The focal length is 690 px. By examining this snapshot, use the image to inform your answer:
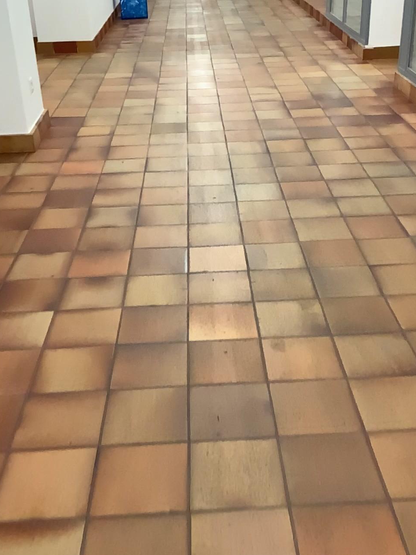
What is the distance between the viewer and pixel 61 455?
1.90m

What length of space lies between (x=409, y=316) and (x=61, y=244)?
1.55 m

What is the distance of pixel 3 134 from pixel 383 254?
8.52 ft

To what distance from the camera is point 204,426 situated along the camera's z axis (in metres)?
2.00

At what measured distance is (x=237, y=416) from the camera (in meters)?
2.03

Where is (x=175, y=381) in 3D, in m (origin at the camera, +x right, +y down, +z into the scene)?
(-0.10, 0.33, 2.20)

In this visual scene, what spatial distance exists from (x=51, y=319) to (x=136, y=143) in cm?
207

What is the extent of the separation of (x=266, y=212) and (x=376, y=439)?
1.65m

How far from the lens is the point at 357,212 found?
333 cm

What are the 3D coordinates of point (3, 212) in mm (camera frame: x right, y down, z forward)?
(-1029, -328, 3496)

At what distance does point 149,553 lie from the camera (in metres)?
1.61

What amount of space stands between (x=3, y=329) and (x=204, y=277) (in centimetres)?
80

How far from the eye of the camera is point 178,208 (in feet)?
11.3

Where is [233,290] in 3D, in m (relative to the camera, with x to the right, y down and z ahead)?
(0.10, 0.05, 2.70)

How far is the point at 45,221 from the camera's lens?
3.37 metres

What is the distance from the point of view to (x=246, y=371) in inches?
88.0

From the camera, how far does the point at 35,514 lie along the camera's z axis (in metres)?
1.72
